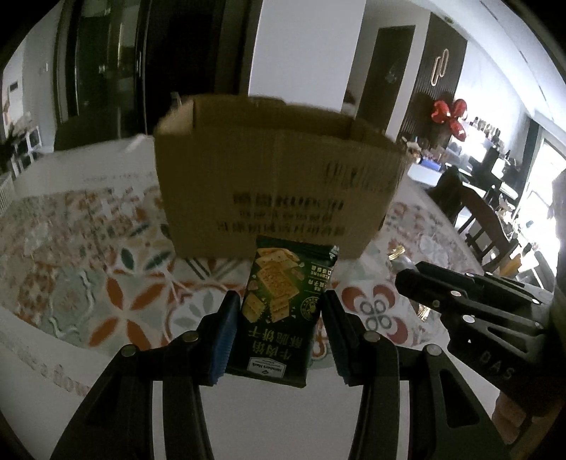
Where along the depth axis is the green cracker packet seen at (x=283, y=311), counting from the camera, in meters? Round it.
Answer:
0.11 meters
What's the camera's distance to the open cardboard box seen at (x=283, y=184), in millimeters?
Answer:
176 millimeters
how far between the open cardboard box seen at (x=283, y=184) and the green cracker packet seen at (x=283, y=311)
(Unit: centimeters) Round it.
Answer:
11 centimeters
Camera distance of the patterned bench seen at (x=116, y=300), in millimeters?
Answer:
180 millimeters
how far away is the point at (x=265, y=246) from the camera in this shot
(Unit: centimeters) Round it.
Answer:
12 centimeters
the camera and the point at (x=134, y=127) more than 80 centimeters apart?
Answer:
Yes
